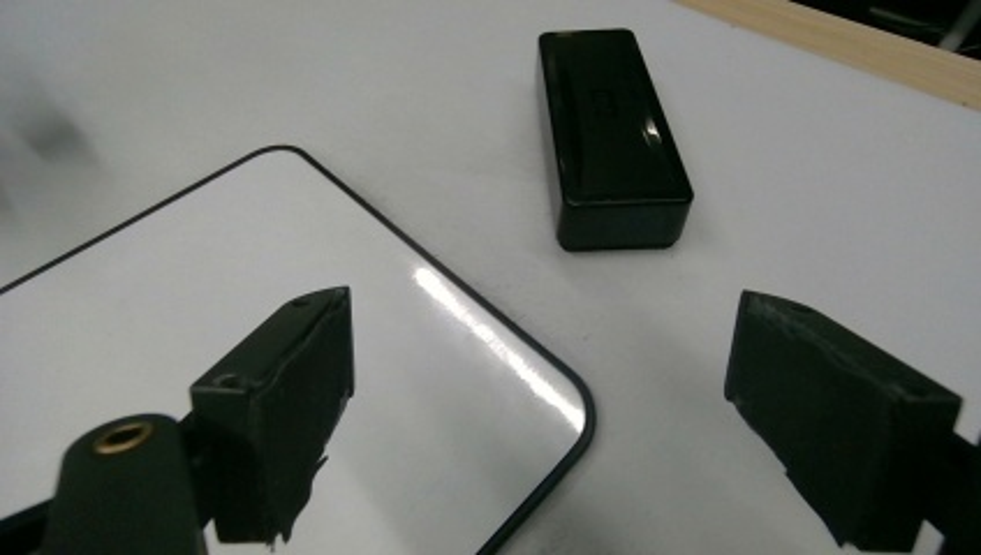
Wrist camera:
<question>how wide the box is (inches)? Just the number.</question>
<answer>1.9</answer>
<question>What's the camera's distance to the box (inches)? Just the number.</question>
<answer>8.1</answer>
